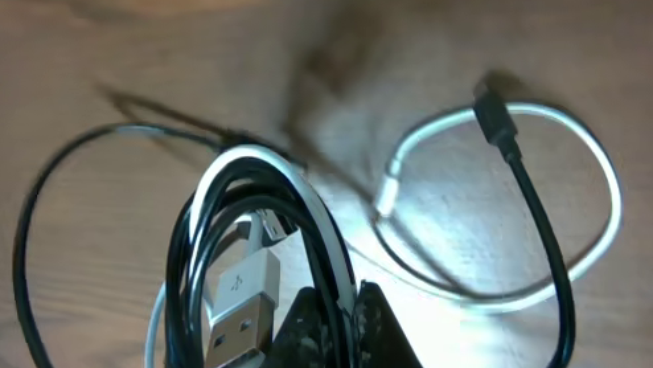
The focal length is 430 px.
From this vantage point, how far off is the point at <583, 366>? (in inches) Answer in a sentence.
The depth of the point at <583, 366> is 8.1 in.
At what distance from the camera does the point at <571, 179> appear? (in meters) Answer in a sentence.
The estimated depth of the point at <571, 179> from the camera is 0.176 m.
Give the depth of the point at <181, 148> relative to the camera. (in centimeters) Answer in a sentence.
The distance between the lens and the point at <181, 148> is 21.9 cm.
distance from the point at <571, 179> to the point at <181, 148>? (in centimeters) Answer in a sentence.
The real-world distance between the point at <571, 179> and the point at <181, 148> is approximately 18.1 cm.
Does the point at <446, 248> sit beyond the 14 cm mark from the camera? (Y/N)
Y.
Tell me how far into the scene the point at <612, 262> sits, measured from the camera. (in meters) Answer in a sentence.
The point at <612, 262> has a depth from the camera of 0.184 m.
